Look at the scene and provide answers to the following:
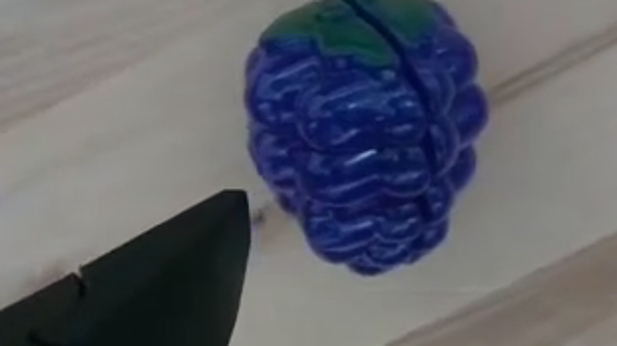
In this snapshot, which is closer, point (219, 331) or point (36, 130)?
point (219, 331)

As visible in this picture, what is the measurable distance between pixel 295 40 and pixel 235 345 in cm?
9.1

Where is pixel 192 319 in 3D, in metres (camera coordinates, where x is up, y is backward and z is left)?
(-0.018, -0.087, 0.014)

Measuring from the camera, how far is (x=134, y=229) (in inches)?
6.77

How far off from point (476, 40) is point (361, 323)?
78 mm

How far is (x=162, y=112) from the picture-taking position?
164mm

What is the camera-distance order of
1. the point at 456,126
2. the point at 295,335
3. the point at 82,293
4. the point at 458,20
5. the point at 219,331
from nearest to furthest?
the point at 82,293 < the point at 219,331 < the point at 456,126 < the point at 458,20 < the point at 295,335

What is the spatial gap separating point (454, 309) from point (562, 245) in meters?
0.032

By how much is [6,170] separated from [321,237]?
0.294 feet

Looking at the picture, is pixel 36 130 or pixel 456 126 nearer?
pixel 456 126

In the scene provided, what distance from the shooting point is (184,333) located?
8.4 cm

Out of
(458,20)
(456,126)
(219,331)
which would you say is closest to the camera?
(219,331)

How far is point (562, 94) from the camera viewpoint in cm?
15.0

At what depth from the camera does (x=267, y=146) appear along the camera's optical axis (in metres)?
0.125

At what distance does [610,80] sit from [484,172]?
38mm

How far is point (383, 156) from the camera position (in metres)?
0.115

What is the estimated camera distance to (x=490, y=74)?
15.1 cm

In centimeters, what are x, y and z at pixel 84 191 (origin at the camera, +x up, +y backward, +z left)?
(-0.4, -17.1, 5.5)

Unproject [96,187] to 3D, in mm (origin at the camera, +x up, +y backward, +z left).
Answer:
(-3, -171, 52)

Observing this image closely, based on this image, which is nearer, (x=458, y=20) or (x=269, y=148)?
(x=269, y=148)

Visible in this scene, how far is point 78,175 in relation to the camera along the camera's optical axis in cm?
17.0

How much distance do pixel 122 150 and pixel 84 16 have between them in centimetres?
3.4

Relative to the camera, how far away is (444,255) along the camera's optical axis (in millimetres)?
162
